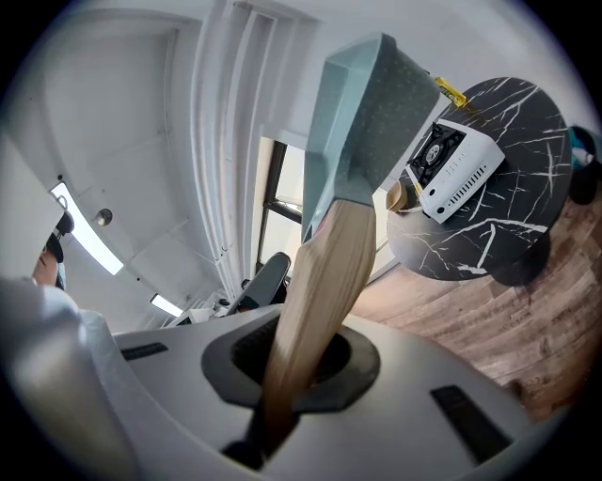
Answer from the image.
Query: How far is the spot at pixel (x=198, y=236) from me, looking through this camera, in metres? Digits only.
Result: 2.702
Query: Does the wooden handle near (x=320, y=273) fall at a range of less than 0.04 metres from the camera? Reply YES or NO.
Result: NO
